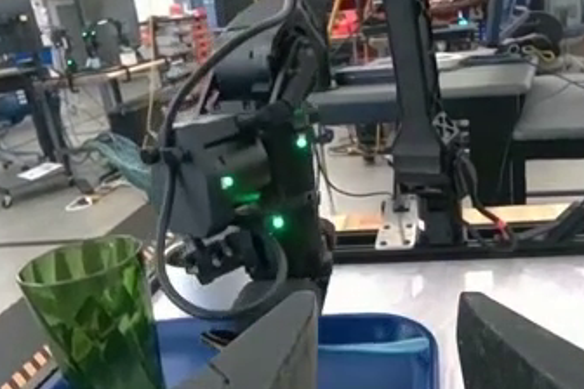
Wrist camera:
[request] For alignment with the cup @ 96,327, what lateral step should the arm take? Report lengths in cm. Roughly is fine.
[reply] left: 18 centimeters
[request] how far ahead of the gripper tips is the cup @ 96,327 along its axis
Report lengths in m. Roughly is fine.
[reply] around 0.25 meters
